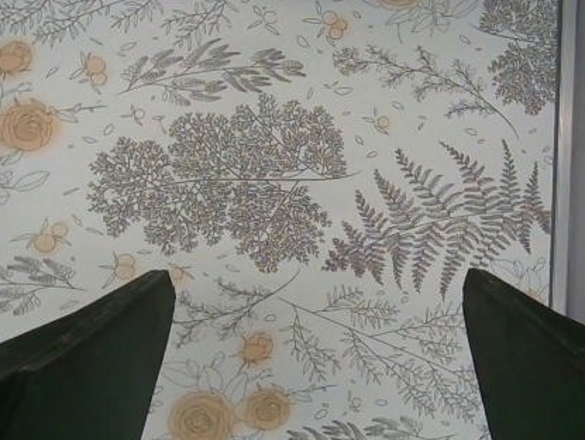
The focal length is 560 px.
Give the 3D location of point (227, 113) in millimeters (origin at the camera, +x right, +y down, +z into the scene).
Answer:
(-39, -64, 335)

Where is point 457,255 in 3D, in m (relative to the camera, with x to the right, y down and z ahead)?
(0.108, 0.023, 0.356)

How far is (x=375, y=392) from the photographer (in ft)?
1.167

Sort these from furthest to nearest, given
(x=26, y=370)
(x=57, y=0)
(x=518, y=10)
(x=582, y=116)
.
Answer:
1. (x=582, y=116)
2. (x=518, y=10)
3. (x=57, y=0)
4. (x=26, y=370)

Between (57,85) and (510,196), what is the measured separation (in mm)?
289

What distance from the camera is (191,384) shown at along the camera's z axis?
0.342 meters

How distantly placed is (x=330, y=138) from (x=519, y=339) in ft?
0.821

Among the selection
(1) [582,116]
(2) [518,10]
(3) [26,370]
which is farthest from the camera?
(1) [582,116]

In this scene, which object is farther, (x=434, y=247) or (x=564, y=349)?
(x=434, y=247)

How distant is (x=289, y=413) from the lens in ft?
1.149

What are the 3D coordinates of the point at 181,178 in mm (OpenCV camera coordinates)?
(-66, -25, 334)

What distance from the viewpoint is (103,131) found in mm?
328

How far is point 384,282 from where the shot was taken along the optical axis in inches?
13.86

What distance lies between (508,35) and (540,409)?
1.032 feet

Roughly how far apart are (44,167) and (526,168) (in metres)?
0.300

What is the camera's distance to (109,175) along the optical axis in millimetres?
330

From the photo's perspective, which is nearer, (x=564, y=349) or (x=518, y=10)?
(x=564, y=349)

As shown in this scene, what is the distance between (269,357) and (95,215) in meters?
0.136

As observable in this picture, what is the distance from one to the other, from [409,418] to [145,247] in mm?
200

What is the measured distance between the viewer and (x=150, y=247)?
0.335 metres

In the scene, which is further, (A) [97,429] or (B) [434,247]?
(B) [434,247]

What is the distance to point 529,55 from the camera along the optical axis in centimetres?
35.3

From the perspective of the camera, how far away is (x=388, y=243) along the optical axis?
0.351 metres
